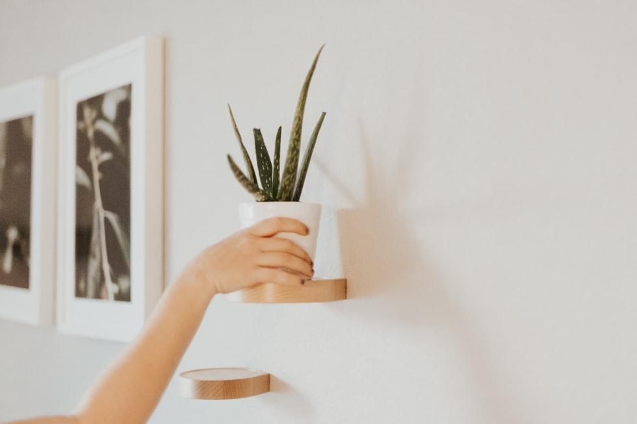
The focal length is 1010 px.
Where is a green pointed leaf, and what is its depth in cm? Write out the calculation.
Pixel: (296, 139)
Edges: (284, 200), (322, 45)
Apparent size = sqrt((322 - 284)**2 + (200 - 45)**2) = 160 px
Physical size ~ 18.2 cm
Depth = focal length * physical size / apparent size = 1010 * 18.2 / 160 = 114.9 cm
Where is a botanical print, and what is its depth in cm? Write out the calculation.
Pixel: (103, 195)
Edges: (101, 297), (106, 92)
Apparent size = sqrt((106 - 101)**2 + (297 - 92)**2) = 205 px
Physical size ~ 32.3 cm
Depth = focal length * physical size / apparent size = 1010 * 32.3 / 205 = 159.1 cm
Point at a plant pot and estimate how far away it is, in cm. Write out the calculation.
Pixel: (288, 212)
Edges: (238, 205), (318, 228)
Apparent size = sqrt((318 - 238)**2 + (228 - 205)**2) = 83 px
Physical size ~ 9.3 cm
Depth = focal length * physical size / apparent size = 1010 * 9.3 / 83 = 113.2 cm
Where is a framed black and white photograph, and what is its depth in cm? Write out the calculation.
Pixel: (112, 190)
Edges: (104, 338), (119, 47)
Apparent size = sqrt((119 - 104)**2 + (338 - 47)**2) = 291 px
Physical size ~ 45.2 cm
Depth = focal length * physical size / apparent size = 1010 * 45.2 / 291 = 156.9 cm
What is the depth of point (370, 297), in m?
1.174
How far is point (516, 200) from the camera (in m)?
1.044
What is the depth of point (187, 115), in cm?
144.8
